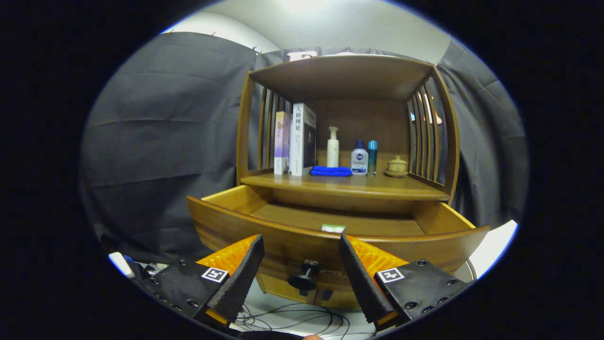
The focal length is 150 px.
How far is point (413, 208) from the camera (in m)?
0.380
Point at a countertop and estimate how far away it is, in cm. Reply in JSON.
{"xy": [377, 185], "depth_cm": 35.9}
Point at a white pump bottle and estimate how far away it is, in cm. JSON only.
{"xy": [333, 147], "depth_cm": 54.9}
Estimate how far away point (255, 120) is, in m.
0.971
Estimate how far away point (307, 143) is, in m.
0.520
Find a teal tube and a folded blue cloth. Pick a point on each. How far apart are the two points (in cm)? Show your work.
Teal tube: at (372, 157), depth ≈ 51.0 cm
Folded blue cloth: at (331, 171), depth ≈ 49.9 cm
Gap across the image ≈ 16.5 cm
Depth gap = 51.0 − 49.9 = 1.1 cm
Total distance = √(gap across the image² + depth gap²) = √(16.5² + 1.1²) = 16.5 cm
